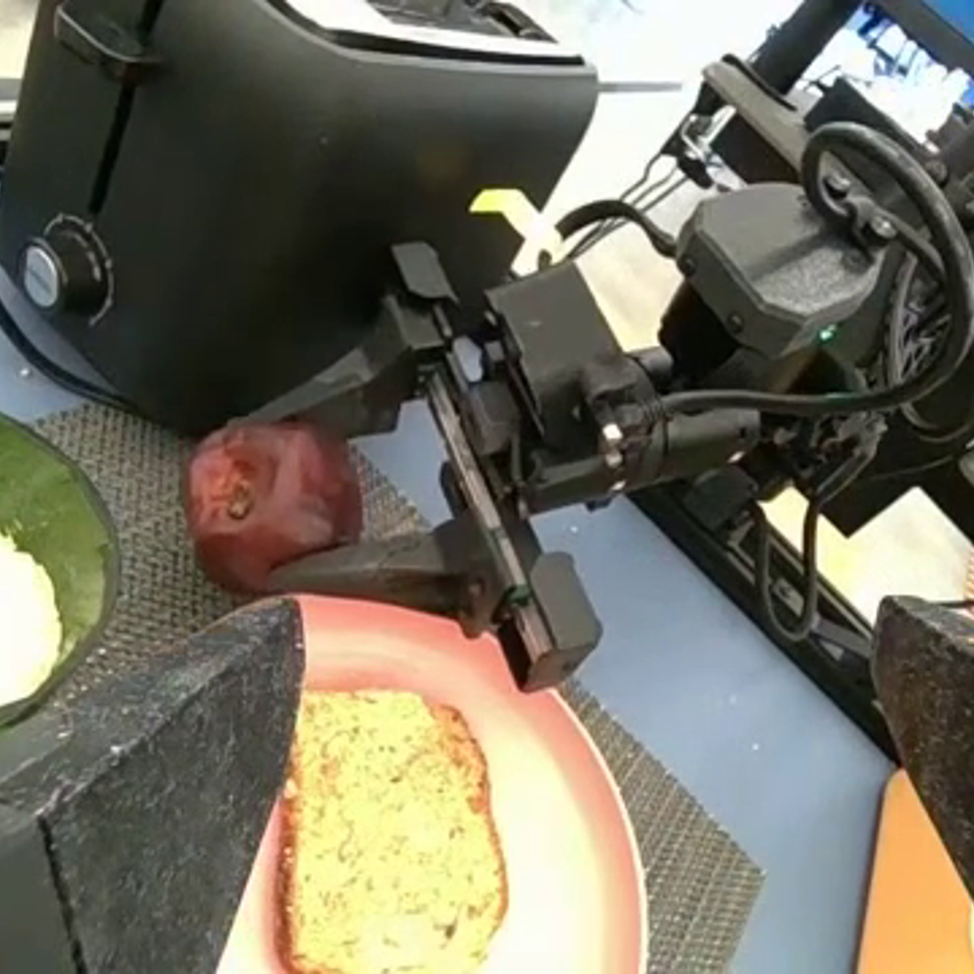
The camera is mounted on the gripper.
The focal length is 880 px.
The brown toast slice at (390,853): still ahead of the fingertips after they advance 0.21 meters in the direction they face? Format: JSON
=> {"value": false}
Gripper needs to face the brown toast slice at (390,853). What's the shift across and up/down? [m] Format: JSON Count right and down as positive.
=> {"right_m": -0.053, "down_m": 0.161}
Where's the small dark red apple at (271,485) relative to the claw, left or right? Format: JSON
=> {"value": "left"}
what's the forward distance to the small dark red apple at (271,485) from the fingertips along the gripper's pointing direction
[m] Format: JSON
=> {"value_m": 0.185}
